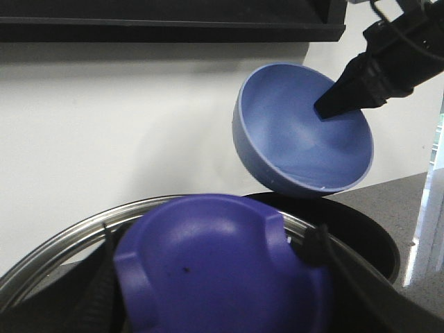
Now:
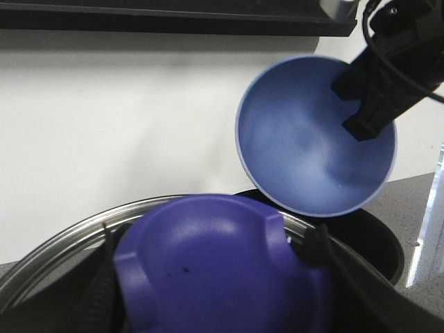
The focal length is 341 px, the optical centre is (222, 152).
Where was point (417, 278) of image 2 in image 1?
[414, 277]
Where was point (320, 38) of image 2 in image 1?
[310, 44]
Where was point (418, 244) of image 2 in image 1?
[414, 244]
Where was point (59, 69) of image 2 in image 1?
[53, 81]
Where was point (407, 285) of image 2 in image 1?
[404, 285]
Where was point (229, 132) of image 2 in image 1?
[224, 138]
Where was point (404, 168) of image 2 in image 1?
[396, 169]
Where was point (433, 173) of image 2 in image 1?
[425, 173]
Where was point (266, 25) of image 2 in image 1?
[257, 32]
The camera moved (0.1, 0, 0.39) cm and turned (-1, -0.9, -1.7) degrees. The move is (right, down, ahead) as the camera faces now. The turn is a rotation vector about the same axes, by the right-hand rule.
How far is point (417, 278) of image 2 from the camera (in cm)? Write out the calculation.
Match in image 1: (414, 277)
Lens distortion: small
With the camera's turn undone = (414, 277) rotated by (1, 0.9, 1.7) degrees = (416, 277)
Parallax in x = 416 - 417 = -1 px, too small to triangulate
Depth ≈ 46.0 cm
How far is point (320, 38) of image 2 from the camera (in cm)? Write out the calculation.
Match in image 1: (310, 44)
Lens distortion: small
With the camera's turn undone = (310, 44) rotated by (1, 0.9, 1.7) degrees = (320, 40)
Parallax in y = 40 - 38 = 2 px, too small to triangulate
Depth ≈ 55.4 cm
